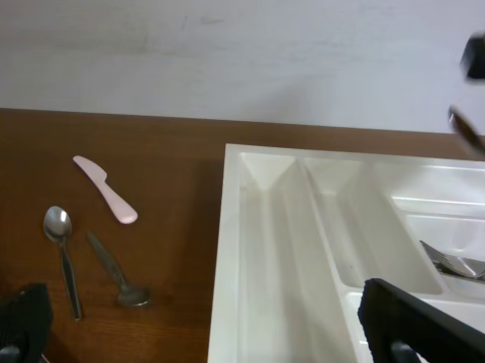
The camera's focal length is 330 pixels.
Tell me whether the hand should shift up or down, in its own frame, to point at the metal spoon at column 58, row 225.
Down

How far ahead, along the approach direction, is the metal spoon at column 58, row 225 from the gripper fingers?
0.222 m

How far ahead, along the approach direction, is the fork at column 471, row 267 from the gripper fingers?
0.185 m

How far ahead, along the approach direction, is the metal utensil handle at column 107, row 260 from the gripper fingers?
0.184 m

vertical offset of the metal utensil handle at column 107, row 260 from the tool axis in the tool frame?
Down by 0.139 m

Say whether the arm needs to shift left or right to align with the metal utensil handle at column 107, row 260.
Left

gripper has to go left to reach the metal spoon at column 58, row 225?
Yes

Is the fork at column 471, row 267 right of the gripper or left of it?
Right

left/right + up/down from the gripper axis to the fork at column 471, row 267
Right by 0.264 m, then down by 0.148 m

